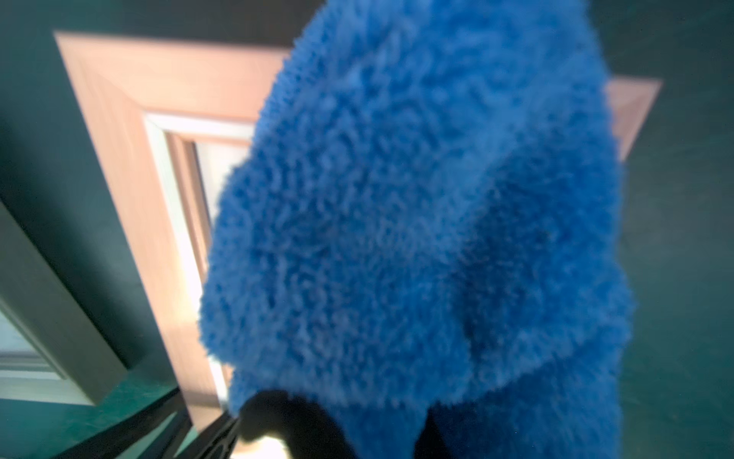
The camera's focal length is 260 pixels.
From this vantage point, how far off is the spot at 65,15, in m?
0.087 meters
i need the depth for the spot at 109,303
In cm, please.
14.6 centimeters
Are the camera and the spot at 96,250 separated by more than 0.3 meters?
No
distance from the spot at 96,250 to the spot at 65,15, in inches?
3.7 inches
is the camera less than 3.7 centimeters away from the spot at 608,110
No
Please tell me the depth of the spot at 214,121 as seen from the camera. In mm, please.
83 millimeters
